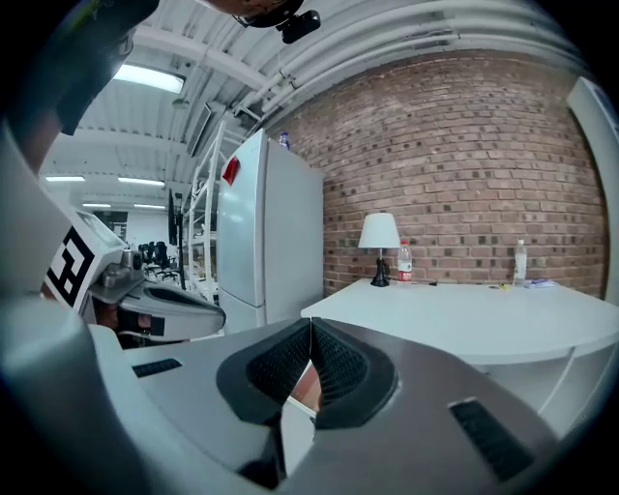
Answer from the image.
**Question:** Which of the two, the point at (430, 270) or the point at (368, 314), is further from the camera?
**Answer:** the point at (430, 270)

**Question:** What's the distance from my viewpoint to the point at (351, 184)?
**Answer:** 935 millimeters

**Question:** Next, the distance between the point at (438, 290) and the point at (368, 314).
**Answer:** 421 millimeters

**Question:** Estimate depth: the point at (364, 232).
**Answer:** 705 millimeters

**Question:** Please report the distance between the lens and the point at (325, 317).
**Answer:** 380 millimeters

**Question:** nearer the camera? the point at (409, 125) or the point at (438, 290)
**Answer:** the point at (438, 290)

